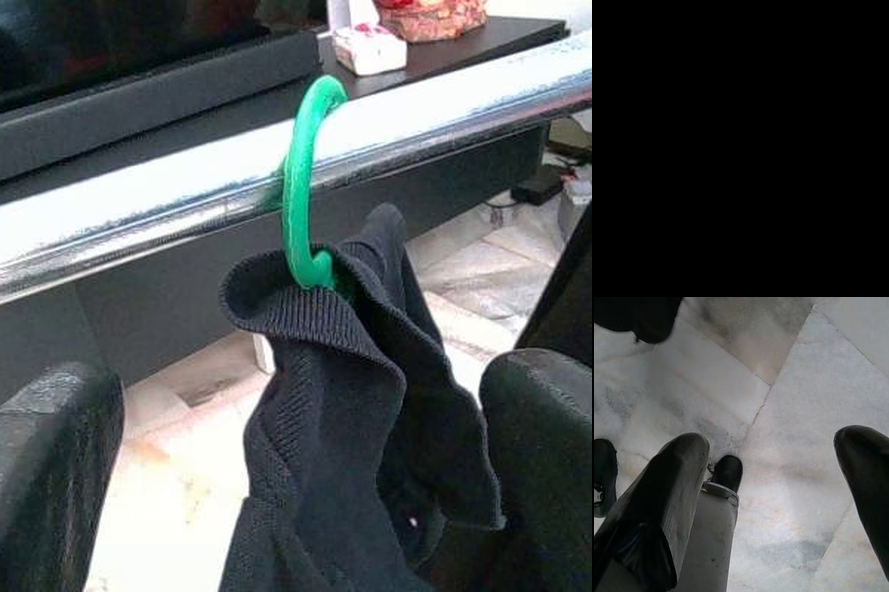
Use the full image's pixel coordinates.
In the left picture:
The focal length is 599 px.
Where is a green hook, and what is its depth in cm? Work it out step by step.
Position in the image: (306, 177)
Edge pixels: (304, 289), (319, 78)
Size in the image = √((319 - 304)² + (289 - 78)²) = 212 px
Physical size ≈ 4.8 cm
Distance = focal length × physical size / size in the image = 599 × 4.8 / 212 = 13.6 cm
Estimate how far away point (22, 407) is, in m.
0.078
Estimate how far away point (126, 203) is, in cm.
13.3
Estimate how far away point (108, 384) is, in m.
0.093
